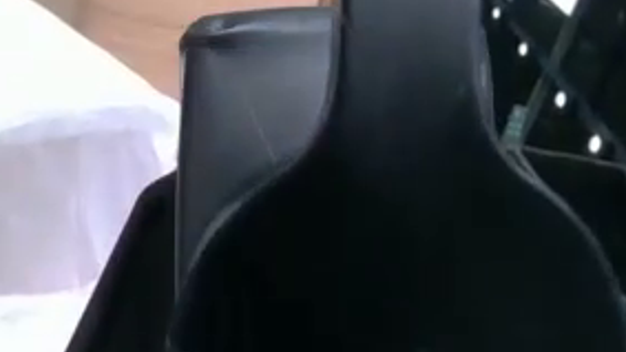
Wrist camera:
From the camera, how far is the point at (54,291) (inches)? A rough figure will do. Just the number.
19
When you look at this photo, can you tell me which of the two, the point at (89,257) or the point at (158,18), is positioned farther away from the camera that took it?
point at (158,18)
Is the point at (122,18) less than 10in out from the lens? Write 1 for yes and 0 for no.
0
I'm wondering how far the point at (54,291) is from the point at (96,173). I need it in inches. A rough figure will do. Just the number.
4
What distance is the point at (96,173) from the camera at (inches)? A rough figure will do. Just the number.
17
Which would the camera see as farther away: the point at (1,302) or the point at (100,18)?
point at (100,18)
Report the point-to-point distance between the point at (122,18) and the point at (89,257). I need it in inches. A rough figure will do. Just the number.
15
